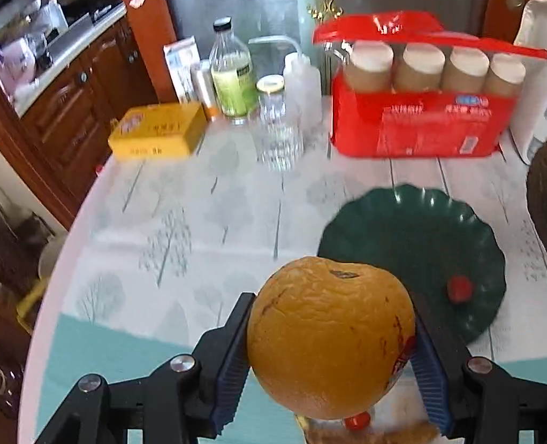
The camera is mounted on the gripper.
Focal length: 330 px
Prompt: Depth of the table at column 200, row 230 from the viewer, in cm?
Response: Roughly 47.7 cm.

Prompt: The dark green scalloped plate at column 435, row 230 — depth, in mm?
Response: Roughly 404 mm.

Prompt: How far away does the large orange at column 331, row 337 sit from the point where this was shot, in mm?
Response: Roughly 81 mm.

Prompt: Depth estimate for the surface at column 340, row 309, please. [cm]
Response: Roughly 8.5 cm.

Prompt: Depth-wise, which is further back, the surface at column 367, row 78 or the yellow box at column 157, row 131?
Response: The yellow box at column 157, row 131.

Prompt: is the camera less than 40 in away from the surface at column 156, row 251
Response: Yes.

